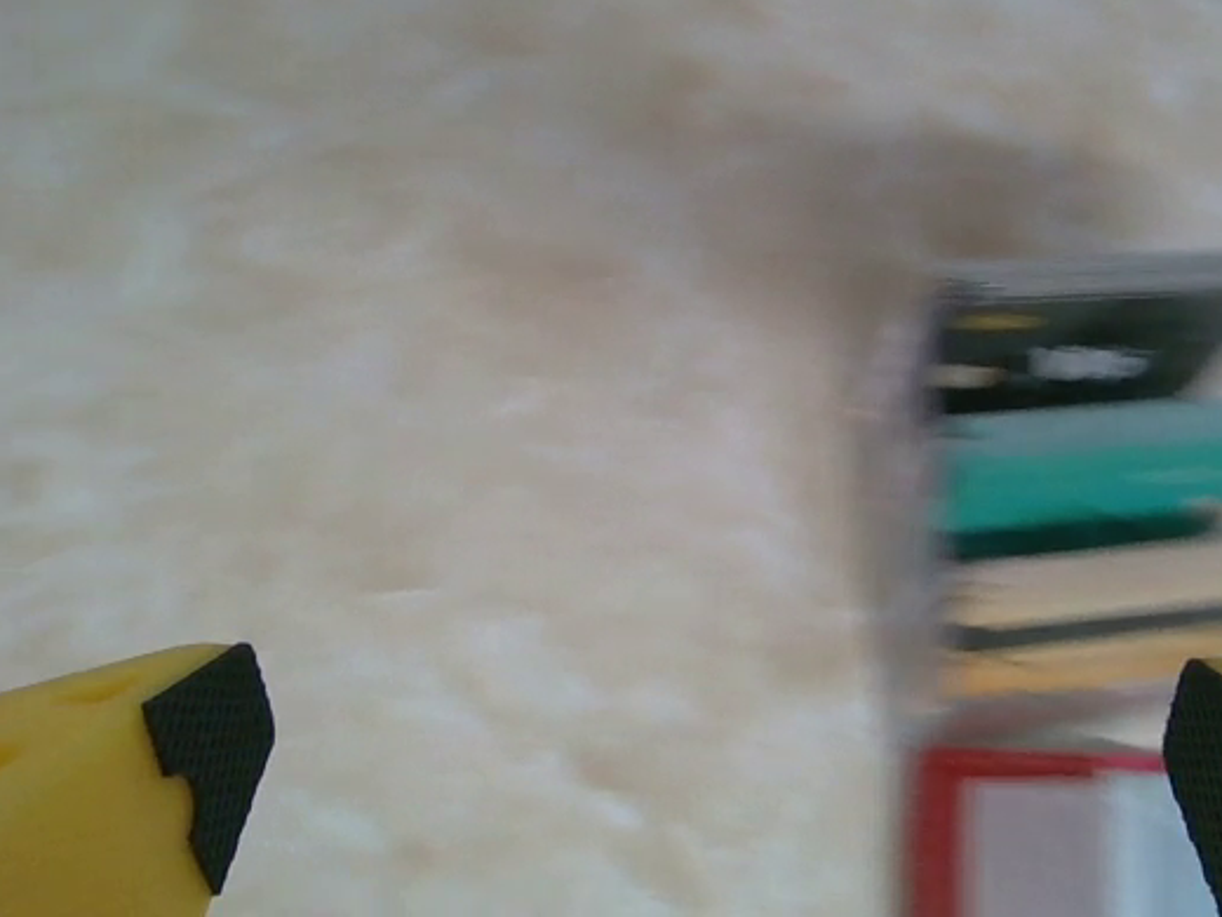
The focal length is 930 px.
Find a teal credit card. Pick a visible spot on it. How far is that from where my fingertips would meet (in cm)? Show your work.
Where the fingertips would meet: pixel (718, 698), depth ≈ 9.4 cm
Teal credit card: pixel (1058, 480), depth ≈ 23.2 cm
Forward = object depth - fingertip depth = 23.2 - 9.4 = 13.8 cm
Right of the fingertips ≈ 8.7 cm
Down from the fingertips ≈ -0.4 cm
Straight-line distance = √(forward² + right² + down²) = √(13.8² + 8.7² + (-0.4)²) = 16.3 cm
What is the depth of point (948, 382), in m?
0.233
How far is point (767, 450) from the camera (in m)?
0.282
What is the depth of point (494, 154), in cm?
29.6
